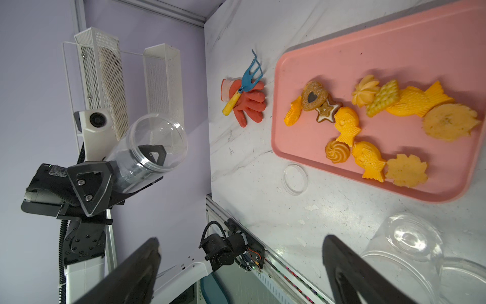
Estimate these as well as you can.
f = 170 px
**To point the jaws dead-on at the pink plastic tray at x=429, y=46, how much should they move horizontally and vertically in the tool frame?**
0.234 metres right and 0.098 metres up

**How far must the end effector move forward until its tips are level with the pink plastic tray?**
0.181 metres

